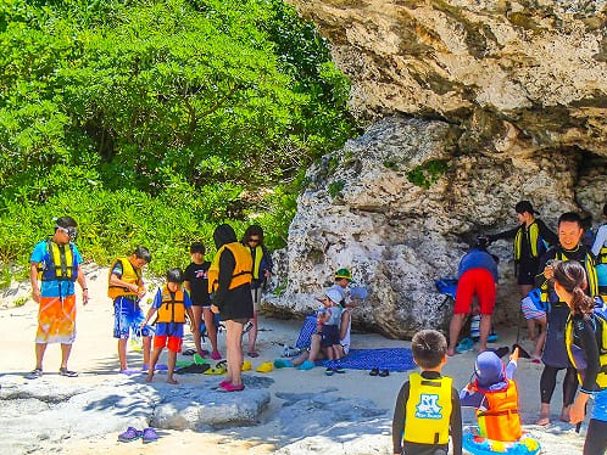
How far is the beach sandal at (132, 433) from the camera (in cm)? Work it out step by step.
Edge pixels: (118, 434), (143, 434)
True size ≈ 19.2 cm
Size in pixels = 143 - 118 = 25 px
Focal length ≈ 850 px
Depth = focal length × true size / size in pixels = 850 × 19.2 / 25 = 652.8 cm
